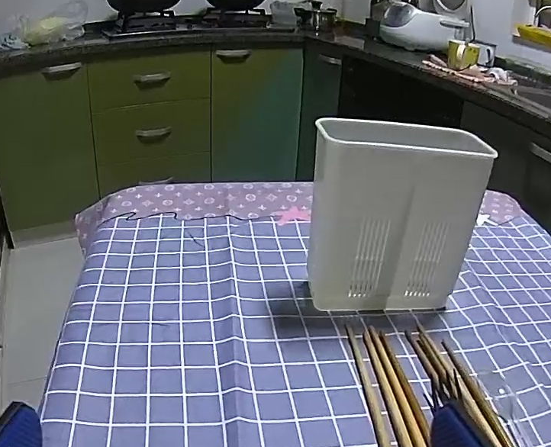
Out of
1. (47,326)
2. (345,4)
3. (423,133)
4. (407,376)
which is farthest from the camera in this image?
(345,4)

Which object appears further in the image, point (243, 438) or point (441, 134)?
point (441, 134)

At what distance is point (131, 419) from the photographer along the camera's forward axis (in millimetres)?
292

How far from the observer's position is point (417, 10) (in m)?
1.556

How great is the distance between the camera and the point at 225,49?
5.698ft

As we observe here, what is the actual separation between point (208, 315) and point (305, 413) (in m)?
0.131

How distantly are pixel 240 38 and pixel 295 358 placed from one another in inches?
63.87

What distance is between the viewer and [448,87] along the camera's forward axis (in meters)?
1.191

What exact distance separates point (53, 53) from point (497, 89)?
1431 millimetres

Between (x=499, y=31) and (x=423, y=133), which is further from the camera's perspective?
(x=499, y=31)

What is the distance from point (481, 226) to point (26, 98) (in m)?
1.547

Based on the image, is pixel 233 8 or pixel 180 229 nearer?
pixel 180 229

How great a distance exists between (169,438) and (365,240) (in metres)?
0.213

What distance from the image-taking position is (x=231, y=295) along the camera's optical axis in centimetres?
42.5

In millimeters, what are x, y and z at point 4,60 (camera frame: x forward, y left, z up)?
(1398, 936, 609)

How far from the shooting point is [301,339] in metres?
0.380

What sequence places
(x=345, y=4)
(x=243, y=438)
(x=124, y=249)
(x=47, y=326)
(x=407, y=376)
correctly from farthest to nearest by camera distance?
(x=345, y=4)
(x=47, y=326)
(x=124, y=249)
(x=407, y=376)
(x=243, y=438)

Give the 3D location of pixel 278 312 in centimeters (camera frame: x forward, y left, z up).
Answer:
(40.7, -0.3, -7.8)

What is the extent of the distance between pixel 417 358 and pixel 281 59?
1.680m

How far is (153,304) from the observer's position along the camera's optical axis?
40.6cm

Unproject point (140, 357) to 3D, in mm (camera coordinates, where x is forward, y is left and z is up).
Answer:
(347, 106, -104)

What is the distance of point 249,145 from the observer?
1.991 m

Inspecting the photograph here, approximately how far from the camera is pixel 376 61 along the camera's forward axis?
4.761 feet
